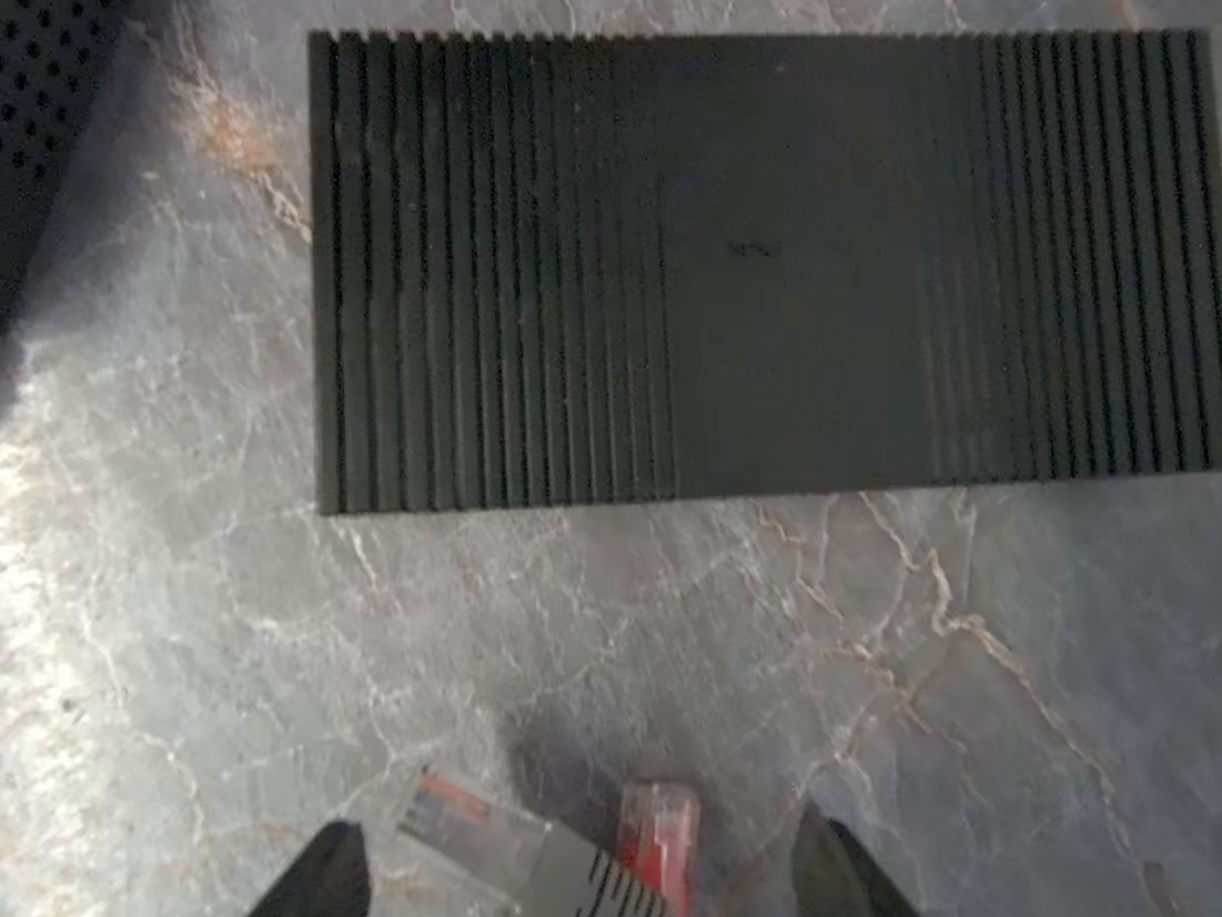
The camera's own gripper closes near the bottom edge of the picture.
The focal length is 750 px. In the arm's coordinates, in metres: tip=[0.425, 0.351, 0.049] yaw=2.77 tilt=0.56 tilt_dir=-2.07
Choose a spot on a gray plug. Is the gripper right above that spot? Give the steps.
Gray plug: pixel (529, 856)
Where the gripper would land: (562, 812)
Offset right in the picture ≈ -0.005 m
Offset up in the picture ≈ -0.005 m
Picture right, in the arm's axes = (cos(yaw), sin(yaw)) = (cos(2.77), sin(2.77)) = (-0.932, 0.363)
Picture up, in the arm's axes = (-sin(yaw), cos(yaw)) = (-0.363, -0.932)
Move = offset right × picture right + offset up × picture up = -0.005 × (-0.932, 0.363) + (-0.005) × (-0.363, -0.932) = (0.006, 0.003) m
Goal = tip + move = (0.425, 0.351) + (0.006, 0.003) = (0.431, 0.354) m
Distance to move = √(0.006² + 0.003²) = 0.007 m
Lined up (within 0.02 m)? 0.007 < 0.02, so yes
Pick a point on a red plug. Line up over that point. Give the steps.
Red plug: pixel (657, 835)
Where the gripper would land: (562, 812)
Offset right in the picture ≈ 0.016 m
Offset up in the picture ≈ -0.008 m
Picture right, in the arm's axes = (cos(yaw), sin(yaw)) = (cos(2.77), sin(2.77)) = (-0.932, 0.363)
Picture up, in the arm's axes = (-sin(yaw), cos(yaw)) = (-0.363, -0.932)
Move = offset right × picture right + offset up × picture up = 0.016 × (-0.932, 0.363) + (-0.008) × (-0.363, -0.932) = (-0.012, 0.013) m
Goal = tip + move = (0.425, 0.351) + (-0.012, 0.013) = (0.413, 0.364) m
Distance to move = √((-0.012)² + 0.013²) = 0.018 m
Lined up before the move (within 0.02 m)? 0.018 < 0.02, so yes
